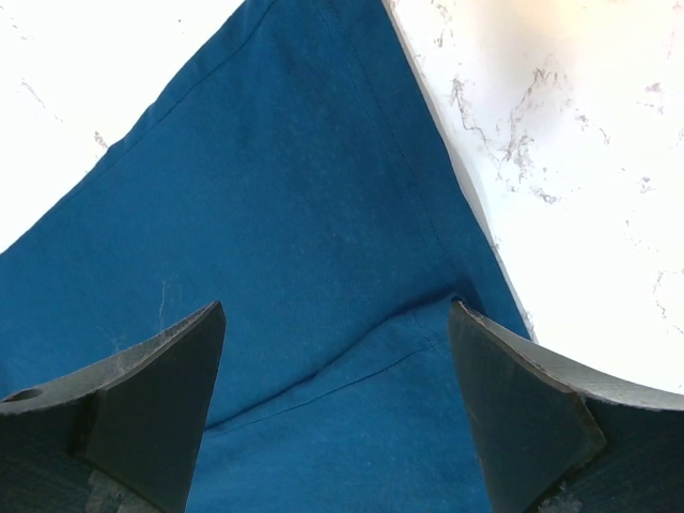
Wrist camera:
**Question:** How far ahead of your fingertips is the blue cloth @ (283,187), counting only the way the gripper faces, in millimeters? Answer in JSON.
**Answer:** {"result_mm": 88}

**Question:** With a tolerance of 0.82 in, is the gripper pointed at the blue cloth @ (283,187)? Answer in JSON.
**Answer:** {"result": false}

